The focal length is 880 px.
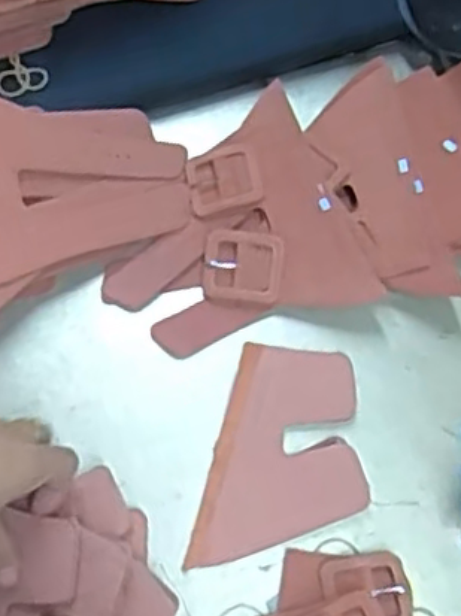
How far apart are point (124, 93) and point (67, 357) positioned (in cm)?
19.1

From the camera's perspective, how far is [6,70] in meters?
0.589

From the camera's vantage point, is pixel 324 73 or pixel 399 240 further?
pixel 324 73

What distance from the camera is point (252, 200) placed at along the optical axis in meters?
0.597

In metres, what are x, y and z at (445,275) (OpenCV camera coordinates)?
(0.142, -0.022, 0.577)

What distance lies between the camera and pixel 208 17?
623 mm

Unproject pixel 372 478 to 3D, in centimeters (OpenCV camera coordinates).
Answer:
(9.2, 11.0, 57.2)

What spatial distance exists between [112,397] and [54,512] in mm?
91

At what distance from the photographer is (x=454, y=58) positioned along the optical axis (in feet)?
2.066

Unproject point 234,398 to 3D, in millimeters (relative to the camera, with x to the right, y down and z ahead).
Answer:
(3, 59, 581)

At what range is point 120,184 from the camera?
0.596 meters

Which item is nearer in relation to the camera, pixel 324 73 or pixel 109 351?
pixel 109 351

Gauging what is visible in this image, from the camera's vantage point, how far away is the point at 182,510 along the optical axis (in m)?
0.561

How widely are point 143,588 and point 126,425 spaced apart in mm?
106

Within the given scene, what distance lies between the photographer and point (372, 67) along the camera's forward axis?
0.616m

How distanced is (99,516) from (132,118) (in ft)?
0.881

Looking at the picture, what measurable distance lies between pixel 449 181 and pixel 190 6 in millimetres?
222

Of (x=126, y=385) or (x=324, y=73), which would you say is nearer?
(x=126, y=385)

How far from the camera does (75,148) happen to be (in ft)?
1.935

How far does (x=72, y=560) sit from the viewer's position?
0.508 meters

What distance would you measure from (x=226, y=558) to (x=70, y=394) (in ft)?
0.473
